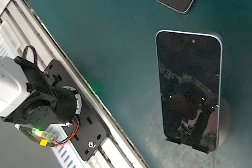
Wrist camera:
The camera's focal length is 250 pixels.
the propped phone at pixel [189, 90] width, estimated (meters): 0.069
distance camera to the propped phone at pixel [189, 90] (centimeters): 27.5
